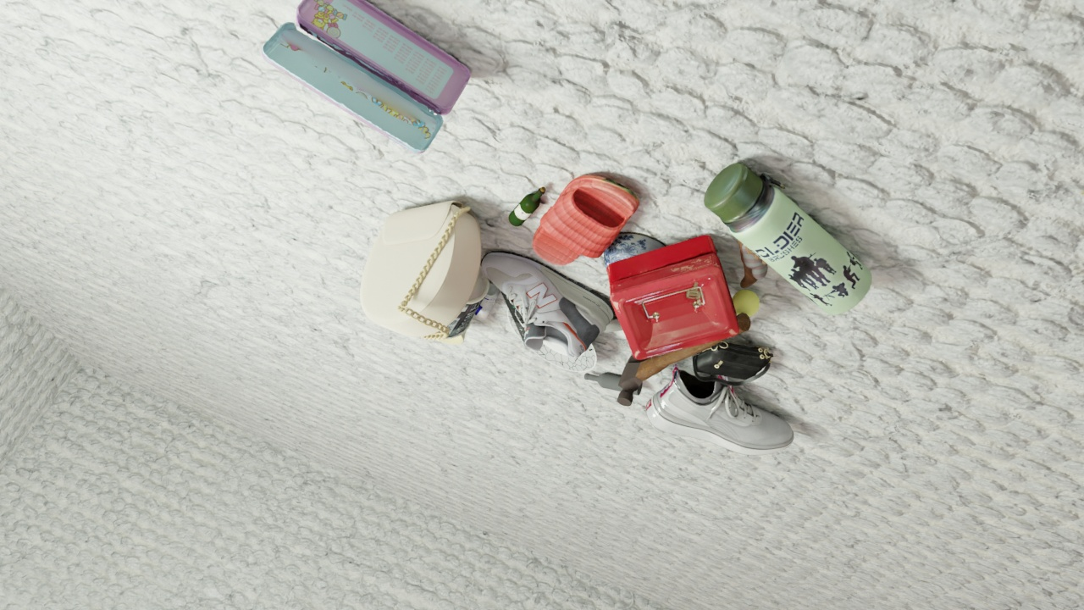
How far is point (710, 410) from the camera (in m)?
1.305
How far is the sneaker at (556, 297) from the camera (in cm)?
127.2
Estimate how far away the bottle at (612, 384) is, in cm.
149.2
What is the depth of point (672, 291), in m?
1.028
